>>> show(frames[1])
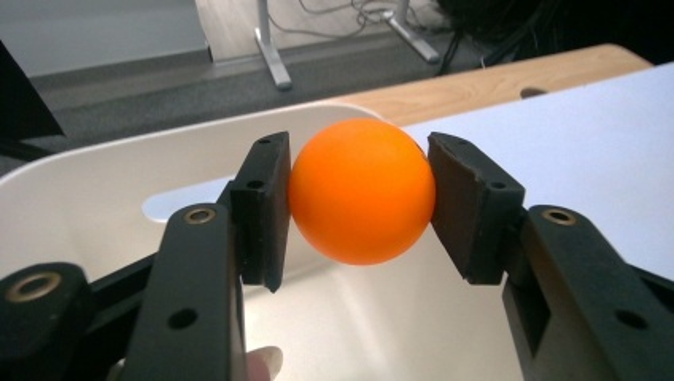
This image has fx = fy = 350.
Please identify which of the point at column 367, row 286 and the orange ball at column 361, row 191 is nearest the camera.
the orange ball at column 361, row 191
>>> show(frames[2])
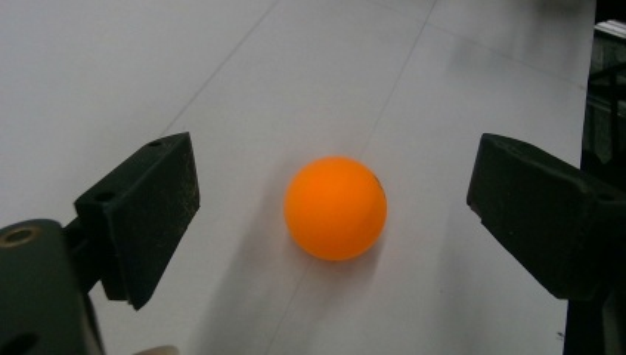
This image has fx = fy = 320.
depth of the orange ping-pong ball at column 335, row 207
110 millimeters
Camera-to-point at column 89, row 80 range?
165 millimeters
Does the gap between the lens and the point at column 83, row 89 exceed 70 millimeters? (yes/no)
yes
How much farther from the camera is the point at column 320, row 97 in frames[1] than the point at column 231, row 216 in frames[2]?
1403 millimeters
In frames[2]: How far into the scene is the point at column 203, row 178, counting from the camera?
149 millimeters
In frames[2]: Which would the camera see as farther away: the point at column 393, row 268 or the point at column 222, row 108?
the point at column 222, row 108
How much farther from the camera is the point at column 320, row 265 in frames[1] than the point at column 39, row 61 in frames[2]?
111 millimeters
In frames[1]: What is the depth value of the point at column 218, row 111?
1439 millimeters
